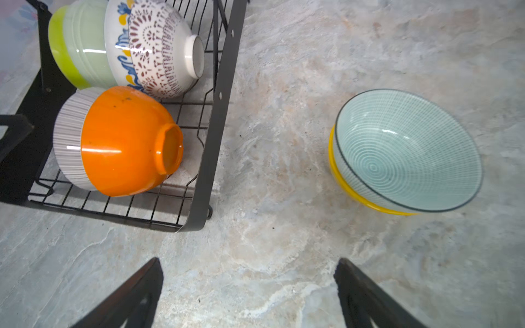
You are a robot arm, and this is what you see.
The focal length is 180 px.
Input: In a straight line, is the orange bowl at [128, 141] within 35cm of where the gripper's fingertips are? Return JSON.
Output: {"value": true}
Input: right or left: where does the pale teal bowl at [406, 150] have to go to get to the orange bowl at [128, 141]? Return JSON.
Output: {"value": "left"}
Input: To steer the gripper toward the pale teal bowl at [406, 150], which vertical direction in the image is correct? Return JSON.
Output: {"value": "up"}
